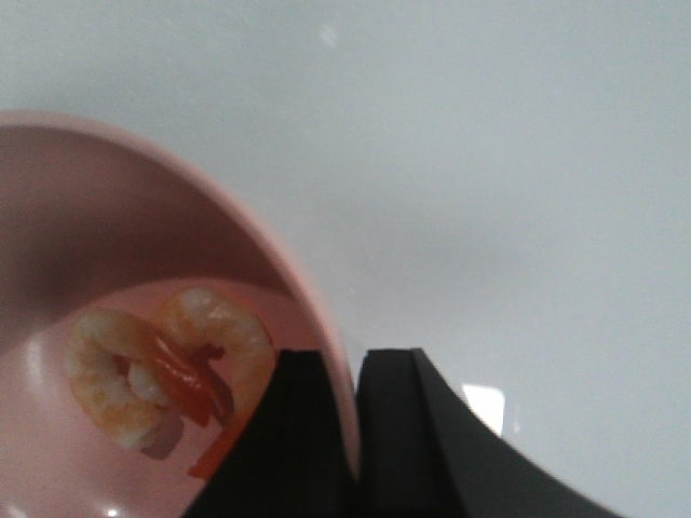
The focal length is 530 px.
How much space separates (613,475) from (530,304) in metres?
0.07

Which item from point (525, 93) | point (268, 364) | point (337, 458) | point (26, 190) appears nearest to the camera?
point (337, 458)

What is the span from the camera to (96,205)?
14.6cm

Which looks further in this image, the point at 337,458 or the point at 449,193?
the point at 449,193

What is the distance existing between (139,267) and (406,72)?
0.388ft

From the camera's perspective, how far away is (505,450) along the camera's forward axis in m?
0.08

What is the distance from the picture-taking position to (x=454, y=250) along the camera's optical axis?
202 mm

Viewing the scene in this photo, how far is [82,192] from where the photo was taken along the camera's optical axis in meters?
0.14

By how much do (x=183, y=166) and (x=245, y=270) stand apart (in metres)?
0.05

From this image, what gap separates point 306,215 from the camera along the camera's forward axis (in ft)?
0.67

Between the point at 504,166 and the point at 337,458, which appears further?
the point at 504,166

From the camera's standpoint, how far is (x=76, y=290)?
0.16 meters

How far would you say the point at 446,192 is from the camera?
0.663 ft

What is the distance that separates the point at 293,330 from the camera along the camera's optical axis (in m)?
0.17

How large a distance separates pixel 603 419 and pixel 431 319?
0.07m

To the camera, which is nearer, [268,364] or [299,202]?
[268,364]

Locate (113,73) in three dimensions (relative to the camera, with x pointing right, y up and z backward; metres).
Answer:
(-0.087, 0.065, -0.203)

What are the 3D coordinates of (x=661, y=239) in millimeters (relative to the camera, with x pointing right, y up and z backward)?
(120, 3, -201)

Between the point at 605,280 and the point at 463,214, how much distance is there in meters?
0.06

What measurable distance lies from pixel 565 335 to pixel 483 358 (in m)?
0.03

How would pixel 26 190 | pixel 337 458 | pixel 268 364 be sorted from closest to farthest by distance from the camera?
pixel 337 458 → pixel 26 190 → pixel 268 364

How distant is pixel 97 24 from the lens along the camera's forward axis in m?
0.20

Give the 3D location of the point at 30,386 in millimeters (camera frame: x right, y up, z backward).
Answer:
(-94, -42, -161)
